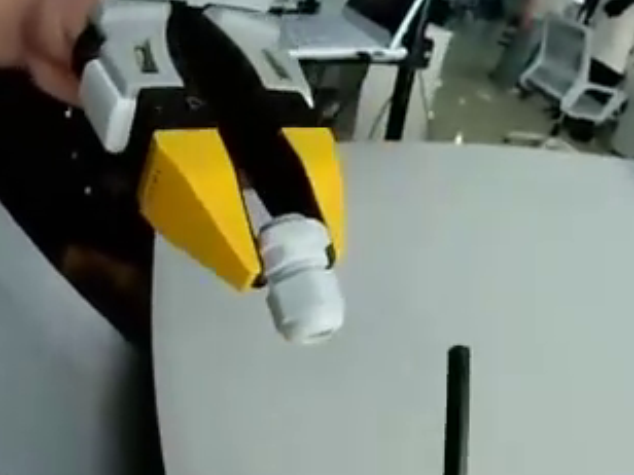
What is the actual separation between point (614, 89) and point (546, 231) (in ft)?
7.465

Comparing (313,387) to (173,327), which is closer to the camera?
(313,387)

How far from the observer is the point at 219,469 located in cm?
25.7

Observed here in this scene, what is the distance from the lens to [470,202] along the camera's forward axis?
21.64 inches

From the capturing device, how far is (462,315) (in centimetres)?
38.1

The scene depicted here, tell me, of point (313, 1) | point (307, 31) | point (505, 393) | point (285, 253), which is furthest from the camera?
point (313, 1)

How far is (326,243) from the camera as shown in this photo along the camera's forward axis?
0.391ft

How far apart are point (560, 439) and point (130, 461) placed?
1.094 ft

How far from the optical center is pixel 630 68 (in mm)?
2656

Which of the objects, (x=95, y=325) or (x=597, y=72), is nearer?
(x=95, y=325)

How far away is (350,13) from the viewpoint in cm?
77.7

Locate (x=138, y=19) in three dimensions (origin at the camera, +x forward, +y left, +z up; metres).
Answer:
(0.145, 0.074, 0.086)

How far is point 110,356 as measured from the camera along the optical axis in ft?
1.137

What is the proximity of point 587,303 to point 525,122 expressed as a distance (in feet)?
10.431

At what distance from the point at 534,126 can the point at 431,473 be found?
132.56 inches

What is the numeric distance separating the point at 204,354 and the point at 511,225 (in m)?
0.399

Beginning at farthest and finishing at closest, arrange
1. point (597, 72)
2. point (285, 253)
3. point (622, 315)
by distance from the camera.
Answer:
point (597, 72) > point (622, 315) > point (285, 253)

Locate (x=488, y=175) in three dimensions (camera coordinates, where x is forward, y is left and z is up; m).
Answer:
(0.626, -0.255, 0.101)

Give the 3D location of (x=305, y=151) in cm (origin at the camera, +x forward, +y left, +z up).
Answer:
(14.1, 0.4, 2.8)

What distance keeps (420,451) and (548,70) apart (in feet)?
8.678

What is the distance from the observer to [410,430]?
284 mm

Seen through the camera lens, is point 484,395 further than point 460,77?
No

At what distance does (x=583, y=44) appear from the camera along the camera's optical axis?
6.560 ft
